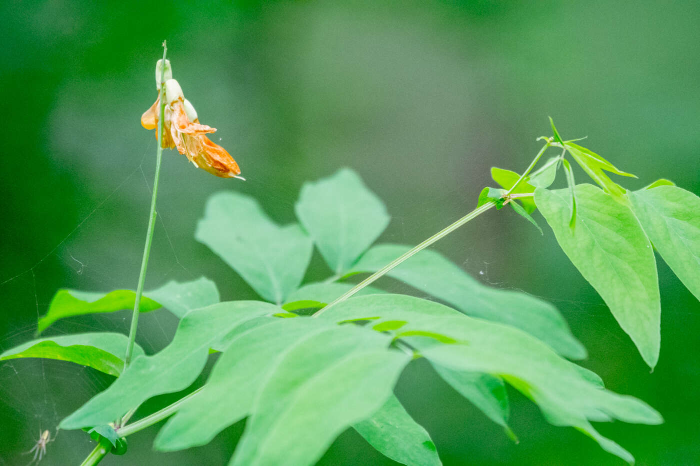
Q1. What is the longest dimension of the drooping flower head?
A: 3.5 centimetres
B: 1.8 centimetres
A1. A: 3.5 centimetres

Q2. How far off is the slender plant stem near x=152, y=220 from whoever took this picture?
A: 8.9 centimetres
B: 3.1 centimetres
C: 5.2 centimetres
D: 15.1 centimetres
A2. D: 15.1 centimetres

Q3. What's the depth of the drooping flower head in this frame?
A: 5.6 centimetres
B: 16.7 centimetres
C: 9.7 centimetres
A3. B: 16.7 centimetres

